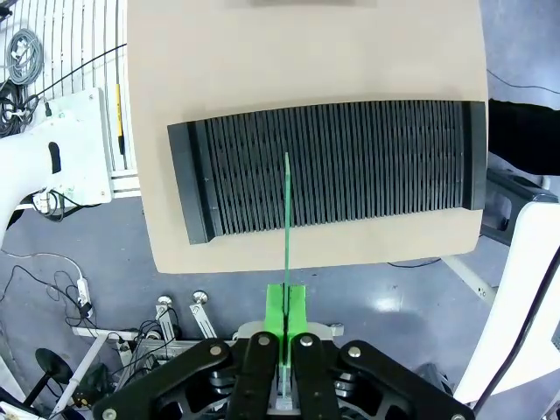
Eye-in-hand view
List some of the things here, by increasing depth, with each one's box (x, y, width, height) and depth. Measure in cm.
black slotted rack: [168, 101, 318, 142], 44.7 cm
white power strip: [77, 277, 17, 41], 152.0 cm
black round stand: [23, 348, 50, 59], 170.9 cm

